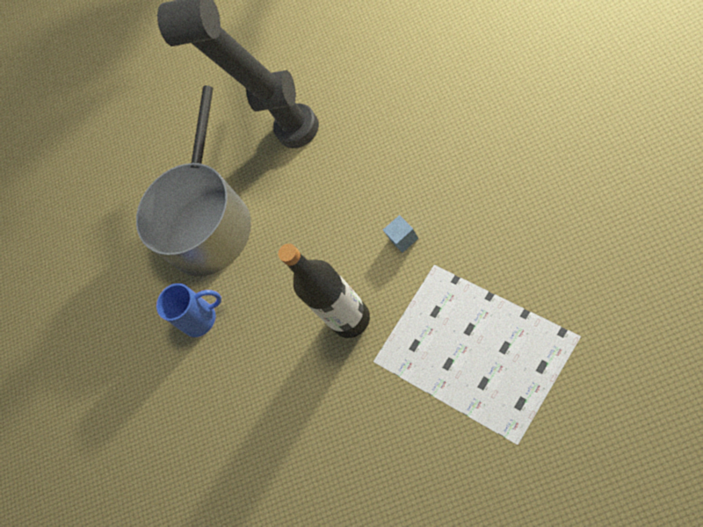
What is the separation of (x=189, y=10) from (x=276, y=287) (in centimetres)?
56.0

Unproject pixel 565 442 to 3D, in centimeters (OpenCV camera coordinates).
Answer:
(34.3, 28.6, 139.7)

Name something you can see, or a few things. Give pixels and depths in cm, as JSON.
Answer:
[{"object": "pot", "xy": [194, 212], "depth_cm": 183.2}, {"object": "mug", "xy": [195, 314], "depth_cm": 164.7}]

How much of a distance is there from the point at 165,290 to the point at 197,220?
21.5 centimetres

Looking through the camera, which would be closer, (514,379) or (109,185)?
(514,379)

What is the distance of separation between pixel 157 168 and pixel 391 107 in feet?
1.768

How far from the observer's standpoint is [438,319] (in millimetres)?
1554

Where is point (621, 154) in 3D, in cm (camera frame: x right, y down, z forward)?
(48.5, -19.6, 156.6)

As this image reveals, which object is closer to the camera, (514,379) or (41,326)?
(514,379)

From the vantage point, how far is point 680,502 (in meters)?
1.306

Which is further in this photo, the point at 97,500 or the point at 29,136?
the point at 29,136

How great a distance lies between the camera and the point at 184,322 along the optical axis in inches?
64.72

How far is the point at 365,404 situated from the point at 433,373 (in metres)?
0.133

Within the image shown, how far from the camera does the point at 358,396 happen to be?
1546 millimetres

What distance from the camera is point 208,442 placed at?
1.608m

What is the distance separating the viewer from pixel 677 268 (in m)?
1.450

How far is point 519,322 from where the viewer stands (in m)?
1.502

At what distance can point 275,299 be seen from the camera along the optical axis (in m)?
1.684
